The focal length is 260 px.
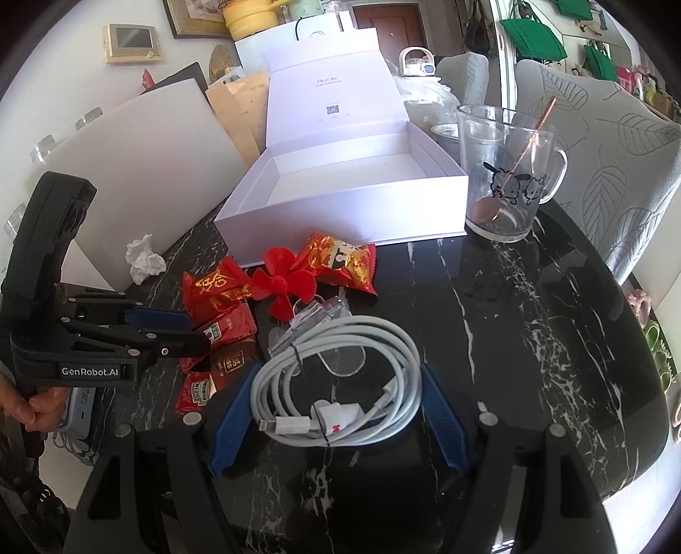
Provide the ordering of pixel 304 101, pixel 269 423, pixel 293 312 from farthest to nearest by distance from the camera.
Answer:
pixel 304 101, pixel 293 312, pixel 269 423

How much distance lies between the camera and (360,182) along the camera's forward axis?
0.315m

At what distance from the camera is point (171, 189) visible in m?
0.315

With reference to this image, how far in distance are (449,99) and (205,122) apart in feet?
1.378

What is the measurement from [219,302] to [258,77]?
45.8cm

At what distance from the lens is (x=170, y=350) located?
142 mm

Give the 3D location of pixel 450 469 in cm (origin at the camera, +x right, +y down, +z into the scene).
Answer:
(5.9, 9.2, 10.7)

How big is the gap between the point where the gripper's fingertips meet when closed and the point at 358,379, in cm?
3.1

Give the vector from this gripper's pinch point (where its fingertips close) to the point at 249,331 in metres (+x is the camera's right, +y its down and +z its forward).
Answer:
(-0.061, -0.012, 0.040)

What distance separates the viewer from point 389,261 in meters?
0.216

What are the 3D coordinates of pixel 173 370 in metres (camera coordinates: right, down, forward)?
(-0.143, 0.065, 0.186)

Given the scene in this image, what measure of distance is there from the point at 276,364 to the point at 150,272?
11.47 inches

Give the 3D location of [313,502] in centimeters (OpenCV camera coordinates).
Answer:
(-1.4, 11.2, 10.9)

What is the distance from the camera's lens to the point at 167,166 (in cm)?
30.1

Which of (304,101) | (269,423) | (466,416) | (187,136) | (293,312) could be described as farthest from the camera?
(304,101)

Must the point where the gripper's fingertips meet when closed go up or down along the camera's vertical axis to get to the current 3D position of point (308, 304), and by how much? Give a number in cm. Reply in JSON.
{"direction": "up", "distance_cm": 3.0}

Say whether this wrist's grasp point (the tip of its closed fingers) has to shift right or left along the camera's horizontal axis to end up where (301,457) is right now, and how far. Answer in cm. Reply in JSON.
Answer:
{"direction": "left", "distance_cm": 2.3}

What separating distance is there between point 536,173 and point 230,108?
45.2 centimetres

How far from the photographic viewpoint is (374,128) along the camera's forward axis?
1.094 ft

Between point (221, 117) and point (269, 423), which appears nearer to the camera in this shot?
point (269, 423)

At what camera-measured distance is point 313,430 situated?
10.7cm

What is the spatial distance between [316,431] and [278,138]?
403 mm

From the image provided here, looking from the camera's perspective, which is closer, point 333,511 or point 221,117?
point 333,511

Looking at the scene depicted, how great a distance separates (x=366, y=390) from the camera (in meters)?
0.149

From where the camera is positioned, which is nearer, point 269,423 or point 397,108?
point 269,423

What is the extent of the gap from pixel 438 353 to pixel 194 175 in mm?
418

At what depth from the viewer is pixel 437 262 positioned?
0.204 metres
